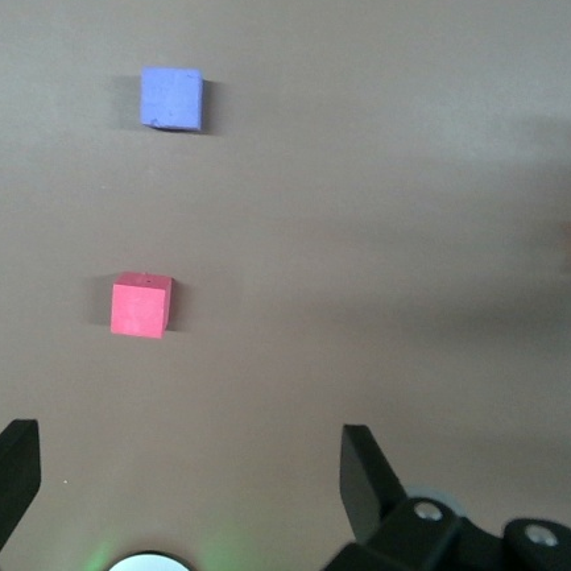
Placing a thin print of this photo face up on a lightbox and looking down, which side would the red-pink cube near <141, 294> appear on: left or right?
Left.
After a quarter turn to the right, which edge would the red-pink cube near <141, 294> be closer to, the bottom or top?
Top.
